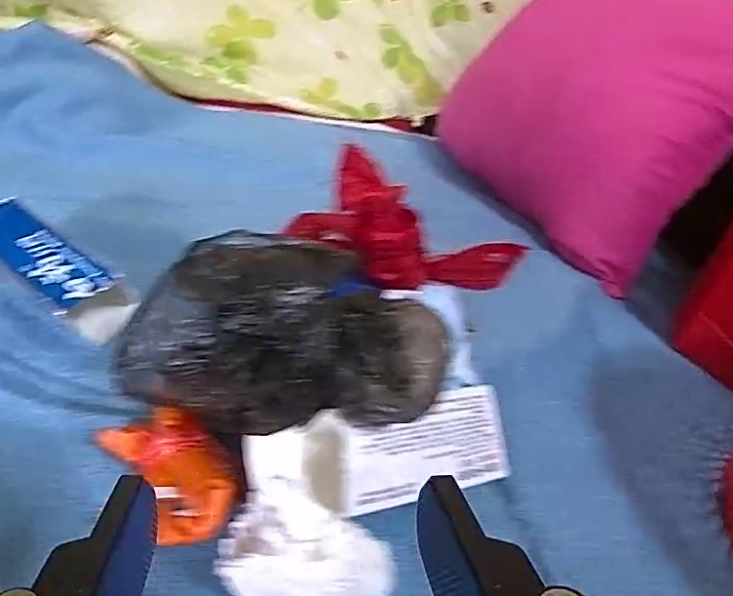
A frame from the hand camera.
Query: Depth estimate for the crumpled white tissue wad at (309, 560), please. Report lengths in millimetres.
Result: Approximately 183 mm.
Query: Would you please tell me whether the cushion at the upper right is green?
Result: No, that cushion is pink.
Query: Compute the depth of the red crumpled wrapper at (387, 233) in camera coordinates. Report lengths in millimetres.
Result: Approximately 290 mm.
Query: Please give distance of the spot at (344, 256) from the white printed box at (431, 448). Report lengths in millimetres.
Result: Approximately 87 mm.
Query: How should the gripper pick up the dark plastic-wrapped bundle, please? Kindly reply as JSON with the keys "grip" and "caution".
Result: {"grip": "Close gently around a narrower part of the bundle and lift slowly", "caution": "Avoid tearing the thin plastic or dragging the items lying around it"}
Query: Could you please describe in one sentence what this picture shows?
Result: A gripper is held over a blue cloth strewn with a dark plastic-wrapped bundle, crumpled red and orange wrappers, a white wad, a blue packet and a white printed item, with a pink cushion nearby.
